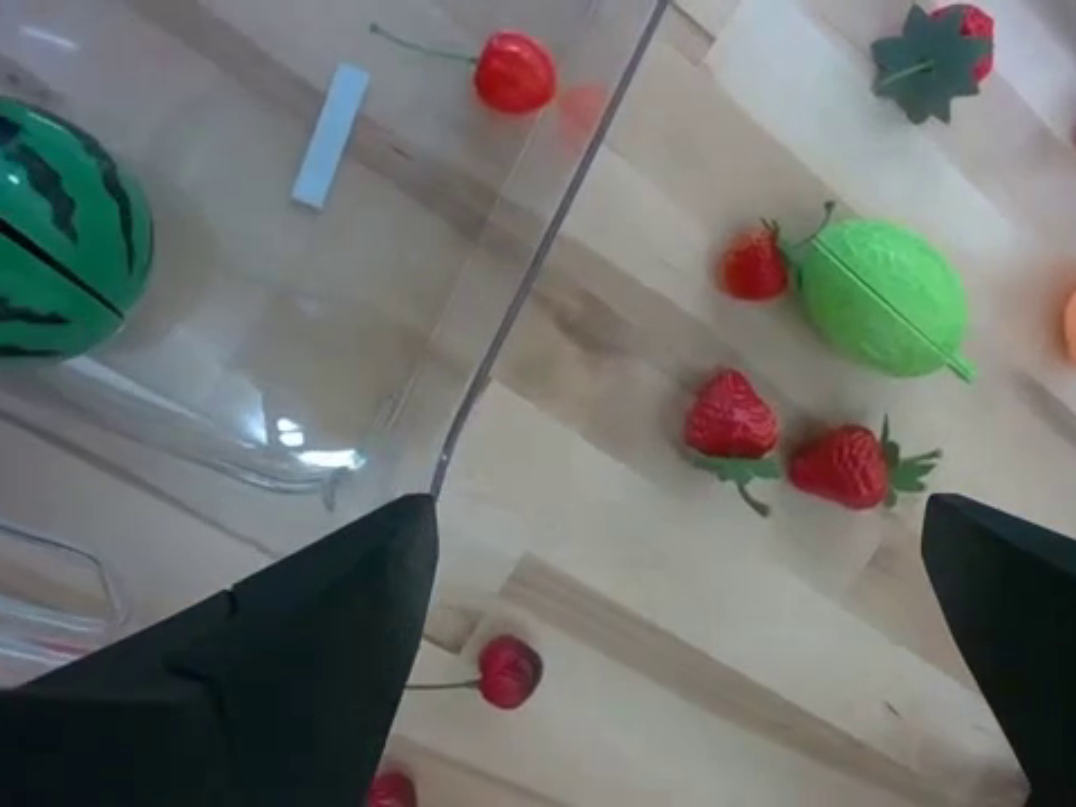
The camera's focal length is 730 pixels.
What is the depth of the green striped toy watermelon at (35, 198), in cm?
16.7
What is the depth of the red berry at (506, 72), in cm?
22.5
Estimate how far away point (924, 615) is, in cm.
31.7
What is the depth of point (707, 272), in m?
0.270
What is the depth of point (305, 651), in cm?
6.9
